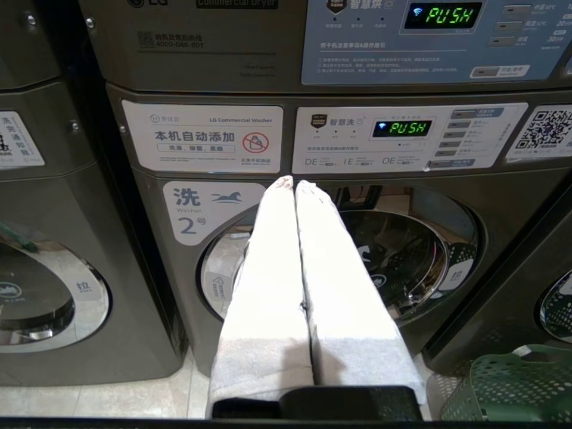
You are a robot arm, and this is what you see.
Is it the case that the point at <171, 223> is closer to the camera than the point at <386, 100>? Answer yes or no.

No.

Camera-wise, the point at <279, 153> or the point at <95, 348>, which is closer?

The point at <279, 153>.

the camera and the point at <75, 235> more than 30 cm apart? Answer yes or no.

Yes.

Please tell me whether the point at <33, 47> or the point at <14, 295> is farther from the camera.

The point at <14, 295>.

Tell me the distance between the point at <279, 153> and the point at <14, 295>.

64.2 cm.

